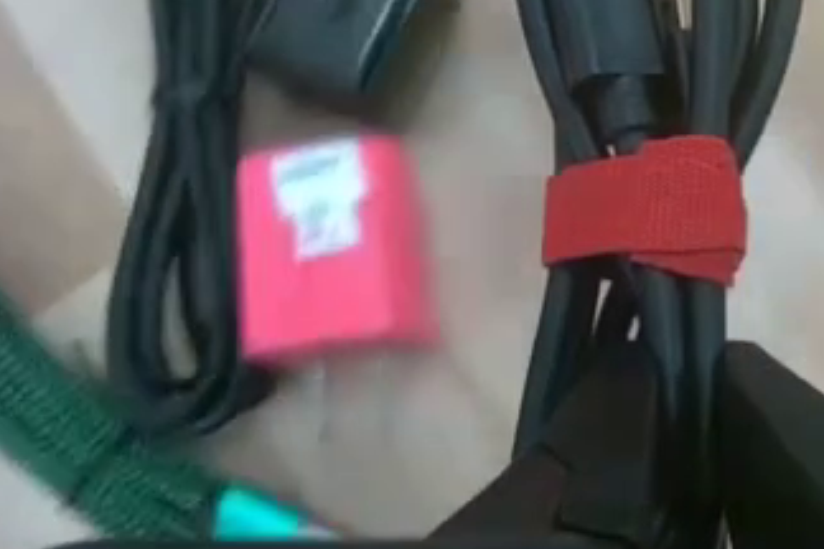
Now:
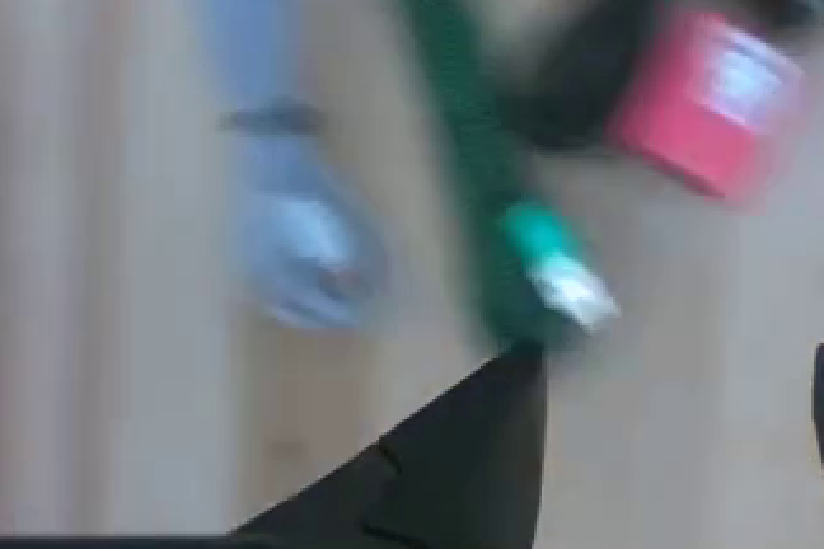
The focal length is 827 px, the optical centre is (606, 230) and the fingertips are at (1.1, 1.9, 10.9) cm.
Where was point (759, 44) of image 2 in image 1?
[333, 146]
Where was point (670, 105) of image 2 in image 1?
[281, 281]
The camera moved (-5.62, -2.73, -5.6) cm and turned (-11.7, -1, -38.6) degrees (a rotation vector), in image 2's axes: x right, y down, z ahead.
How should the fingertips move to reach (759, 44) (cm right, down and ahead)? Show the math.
In image 1: (333, 146)
Lens distortion: small
Corrected for the turn = (333, 146) rotated by (11.7, 1, 38.6) degrees = (507, -177)
Parallax in x = 507 - 759 = -252 px
Pixels from centre = 507 - 606 = -99 px
Depth = (focal length × move right - pixels from centre × move ahead) / parallax = (827 × (-5.62) - (-99) × (-5.6)) / (-252) = (-4647.74 - 554.4) / (-252) = -5202.14 / (-252) = 20.6 cm
Right of the camera = (x - centre x) × depth / focal length = (759 - 606) × 20.6 / 827 = 3.8 cm
Down from the camera = (y - centre y) × depth / focal length = (44 - 230) × 20.6 / 827 = -4.6 cm
From the fingertips = (right, down, depth) - fingertips = (3.8, -4.6, 20.6) - (1.1, 1.9, 10.9) = (2.7, -6.5, 9.7) cm
If I closed now, would that point be between the fingertips? no
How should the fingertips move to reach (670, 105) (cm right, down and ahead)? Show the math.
In image 1: (281, 281)
Lens distortion: small
Corrected for the turn = (281, 281) rotated by (11.7, 1, 38.6) degrees = (382, -93)
Parallax in x = 382 - 670 = -288 px
Pixels from centre = 382 - 606 = -224 px
Depth = (focal length × move right - pixels from centre × move ahead) / parallax = (827 × (-5.62) - (-224) × (-5.6)) / (-288) = (-4647.74 - 1254.4) / (-288) = -5902.14 / (-288) = 20.5 cm
Right of the camera = (x - centre x) × depth / focal length = (670 - 606) × 20.5 / 827 = 1.6 cm
Down from the camera = (y - centre y) × depth / focal length = (105 - 230) × 20.5 / 827 = -3.1 cm
From the fingertips = (right, down, depth) - fingertips = (1.6, -3.1, 20.5) - (1.1, 1.9, 10.9) = (0.5, -5.0, 9.6) cm
If I closed now, would that point be between the fingertips? no
